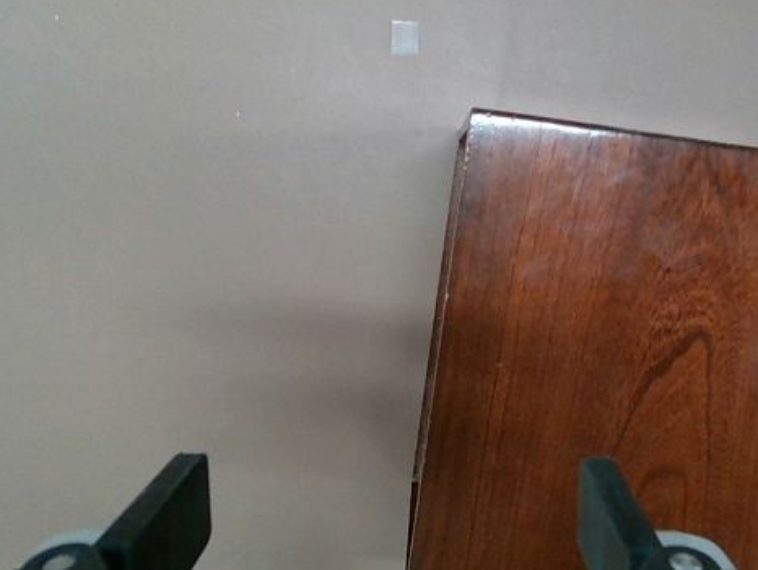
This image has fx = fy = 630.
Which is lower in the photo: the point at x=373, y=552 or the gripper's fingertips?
the point at x=373, y=552
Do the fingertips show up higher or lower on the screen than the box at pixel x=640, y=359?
lower
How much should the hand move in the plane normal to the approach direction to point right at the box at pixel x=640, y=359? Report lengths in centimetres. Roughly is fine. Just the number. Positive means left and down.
[-14, 3]
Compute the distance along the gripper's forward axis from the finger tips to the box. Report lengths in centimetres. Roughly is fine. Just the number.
22
